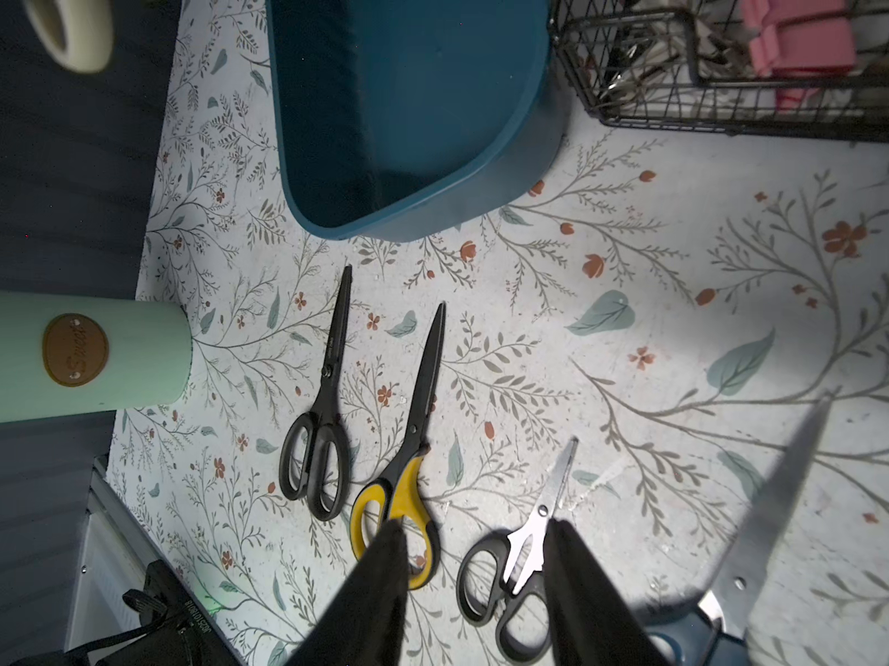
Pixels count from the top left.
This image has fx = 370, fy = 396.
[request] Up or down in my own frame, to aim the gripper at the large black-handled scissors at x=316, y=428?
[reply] You'd move down.
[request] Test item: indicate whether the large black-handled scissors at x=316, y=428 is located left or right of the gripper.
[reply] Left for the large black-handled scissors at x=316, y=428.
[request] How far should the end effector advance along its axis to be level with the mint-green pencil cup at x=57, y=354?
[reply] 19.7 centimeters.
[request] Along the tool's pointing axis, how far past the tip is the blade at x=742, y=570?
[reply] 3.5 centimeters along the approach axis.
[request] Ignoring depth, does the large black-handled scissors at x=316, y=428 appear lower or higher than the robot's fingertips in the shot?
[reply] In the shot, the large black-handled scissors at x=316, y=428 appears higher than the robot's fingertips.
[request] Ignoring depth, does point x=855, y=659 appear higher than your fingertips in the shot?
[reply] No.
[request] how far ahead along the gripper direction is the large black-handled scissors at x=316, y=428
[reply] Close to 15.8 centimeters.
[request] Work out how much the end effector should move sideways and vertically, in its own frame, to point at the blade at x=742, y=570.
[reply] To center the blade at x=742, y=570 on the tool axis, the gripper moves 10.9 centimeters to the right and 6.7 centimeters down.
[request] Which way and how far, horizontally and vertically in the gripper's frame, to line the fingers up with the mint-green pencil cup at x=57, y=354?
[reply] You'd move 34.6 centimeters to the left and 6.7 centimeters down.
